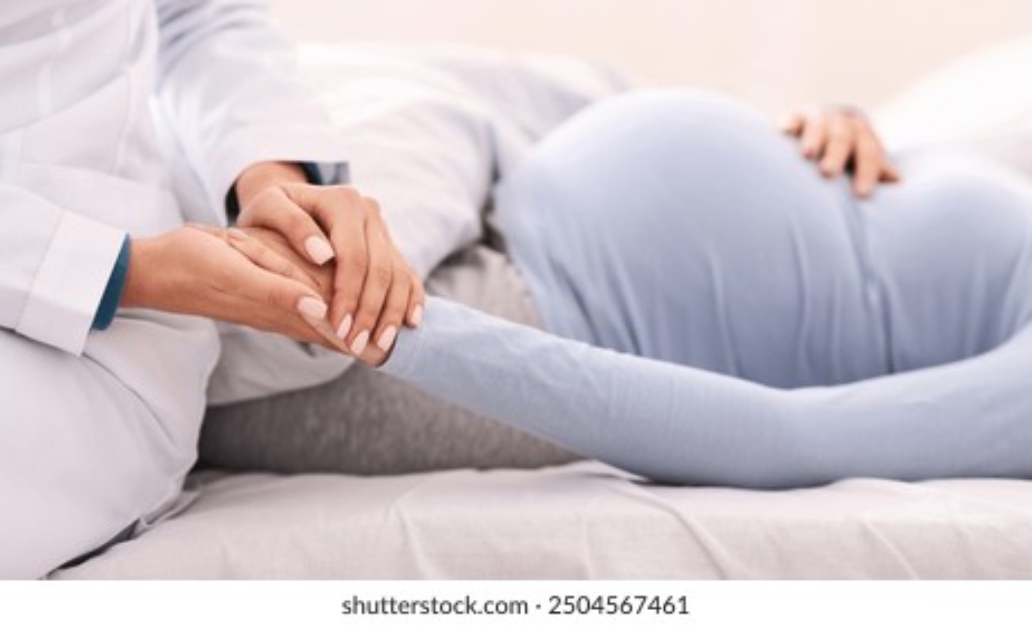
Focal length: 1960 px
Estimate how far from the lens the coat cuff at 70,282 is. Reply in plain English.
The camera sees the coat cuff at 70,282 at a depth of 1.42 meters.
